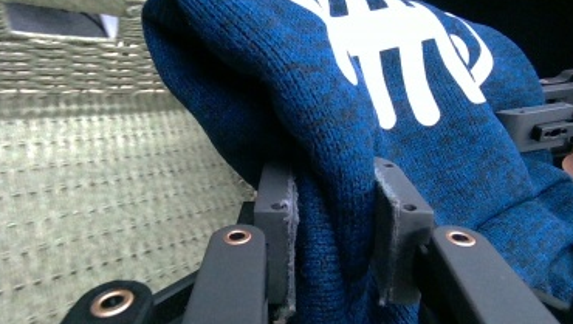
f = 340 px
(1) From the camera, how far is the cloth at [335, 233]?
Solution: 90 mm, roughly.
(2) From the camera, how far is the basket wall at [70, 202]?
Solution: 284 mm, roughly.
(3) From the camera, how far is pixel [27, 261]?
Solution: 247 mm, roughly.
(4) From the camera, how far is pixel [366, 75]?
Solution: 122 mm, roughly.
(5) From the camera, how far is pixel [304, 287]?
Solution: 87 mm, roughly.
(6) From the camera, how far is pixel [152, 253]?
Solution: 284 mm, roughly.
